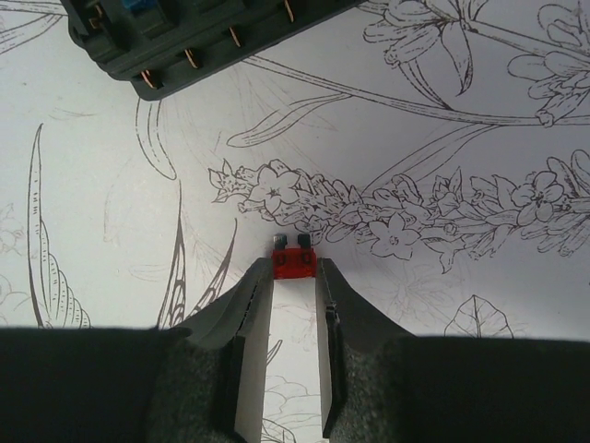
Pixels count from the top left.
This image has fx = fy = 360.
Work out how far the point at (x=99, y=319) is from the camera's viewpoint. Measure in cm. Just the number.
16.5
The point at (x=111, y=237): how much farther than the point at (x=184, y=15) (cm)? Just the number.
5.7
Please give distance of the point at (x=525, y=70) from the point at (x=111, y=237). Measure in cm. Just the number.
16.7
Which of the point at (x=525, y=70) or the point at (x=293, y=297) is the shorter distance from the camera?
point at (x=525, y=70)
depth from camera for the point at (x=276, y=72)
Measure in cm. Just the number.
12.3
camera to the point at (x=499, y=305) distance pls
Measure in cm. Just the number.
15.8
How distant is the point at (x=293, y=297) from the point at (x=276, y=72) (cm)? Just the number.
9.1
